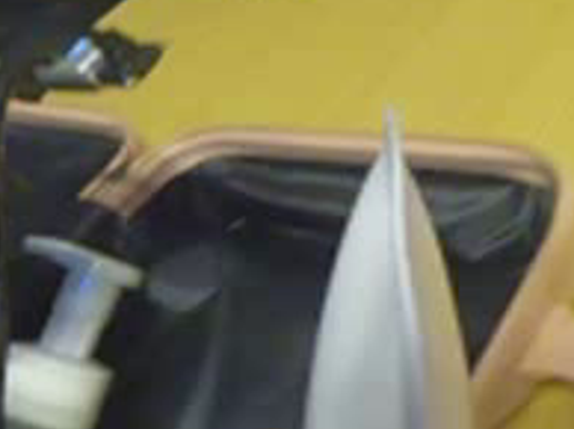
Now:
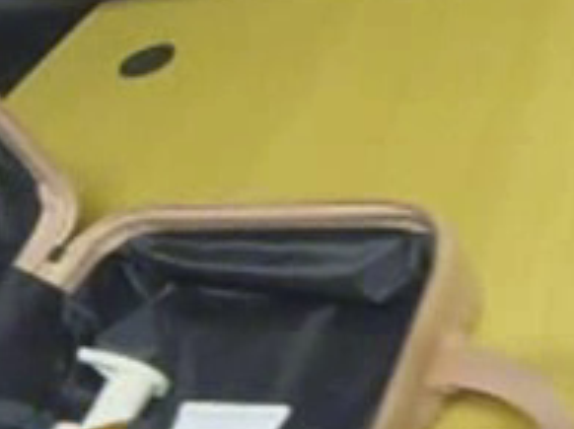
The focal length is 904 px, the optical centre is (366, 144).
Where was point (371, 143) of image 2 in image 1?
[510, 82]
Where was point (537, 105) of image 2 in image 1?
out of view
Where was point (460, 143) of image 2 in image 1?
out of view
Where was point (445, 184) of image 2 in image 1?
out of view
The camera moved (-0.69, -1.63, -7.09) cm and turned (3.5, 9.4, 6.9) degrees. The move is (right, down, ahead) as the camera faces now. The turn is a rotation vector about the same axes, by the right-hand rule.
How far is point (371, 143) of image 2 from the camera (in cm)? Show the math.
Same point in image 1: (510, 82)
Lens distortion: too large to triangulate
Depth ≈ 61.3 cm
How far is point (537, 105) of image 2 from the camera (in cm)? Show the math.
Same point in image 1: out of view, so can't triangulate
Depth ≈ 58.9 cm
